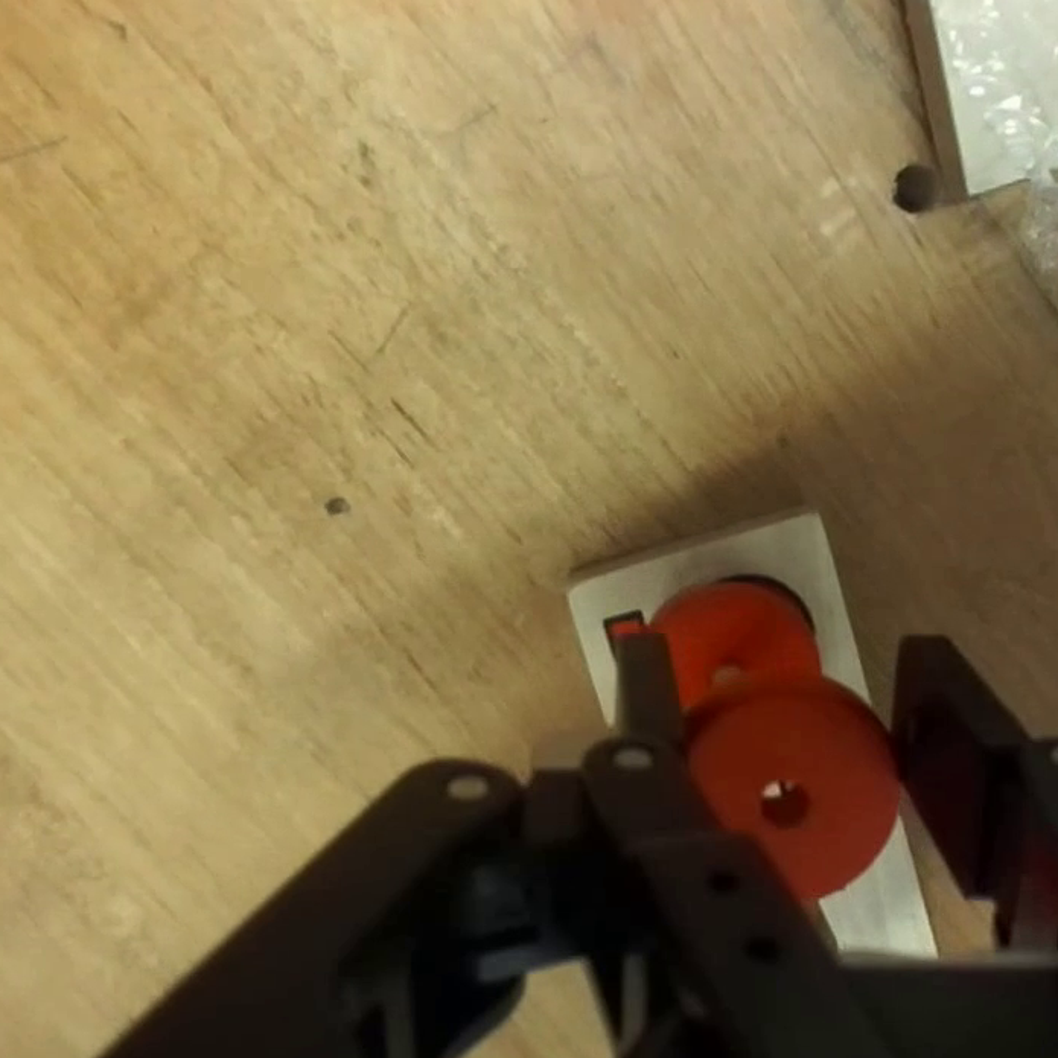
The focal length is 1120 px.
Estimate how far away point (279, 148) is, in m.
0.219
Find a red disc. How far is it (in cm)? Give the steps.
Pixel: (787, 736)
Edge pixels: (719, 690), (879, 850)
Size in pixels = sqrt((879 - 719)**2 + (850 - 690)**2) = 226 px
Physical size ~ 3.2 cm
Depth = focal length * physical size / size in pixels = 1120 * 3.2 / 226 = 15.9 cm
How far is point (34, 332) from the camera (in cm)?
22.7
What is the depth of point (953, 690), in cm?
14.7
